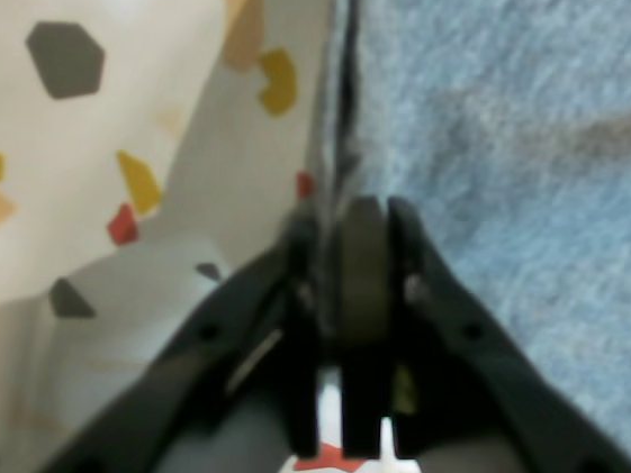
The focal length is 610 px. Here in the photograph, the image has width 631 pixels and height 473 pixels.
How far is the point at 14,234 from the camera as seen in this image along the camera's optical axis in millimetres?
128

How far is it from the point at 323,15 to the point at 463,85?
34mm

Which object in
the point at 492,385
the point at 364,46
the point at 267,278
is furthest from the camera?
the point at 364,46

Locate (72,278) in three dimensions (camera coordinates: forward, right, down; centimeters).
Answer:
(13.1, -5.1, 0.9)

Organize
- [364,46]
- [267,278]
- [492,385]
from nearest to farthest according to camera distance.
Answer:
[492,385], [267,278], [364,46]

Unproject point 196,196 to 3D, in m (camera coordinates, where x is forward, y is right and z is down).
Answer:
(0.134, -0.025, -0.009)

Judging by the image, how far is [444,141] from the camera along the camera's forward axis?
0.131 metres

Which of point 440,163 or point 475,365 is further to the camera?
point 440,163

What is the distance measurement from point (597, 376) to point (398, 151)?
0.249 ft

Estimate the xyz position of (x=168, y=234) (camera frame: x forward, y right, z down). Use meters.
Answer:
(0.134, -0.032, 0.000)

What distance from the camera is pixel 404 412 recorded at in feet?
0.333

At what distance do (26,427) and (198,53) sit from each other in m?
0.084

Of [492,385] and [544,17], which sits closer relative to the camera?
[492,385]

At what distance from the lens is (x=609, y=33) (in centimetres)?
13.4

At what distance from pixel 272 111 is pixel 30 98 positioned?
0.048m

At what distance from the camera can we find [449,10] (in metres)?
0.130

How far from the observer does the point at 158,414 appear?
0.240 feet

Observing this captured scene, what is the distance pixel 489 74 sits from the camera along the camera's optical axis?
0.132m

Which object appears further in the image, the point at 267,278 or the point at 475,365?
the point at 267,278

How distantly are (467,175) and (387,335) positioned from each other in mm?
49

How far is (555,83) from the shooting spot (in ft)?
0.438

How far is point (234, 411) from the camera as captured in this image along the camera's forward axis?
3.28 inches

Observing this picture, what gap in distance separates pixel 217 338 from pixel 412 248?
3.8cm
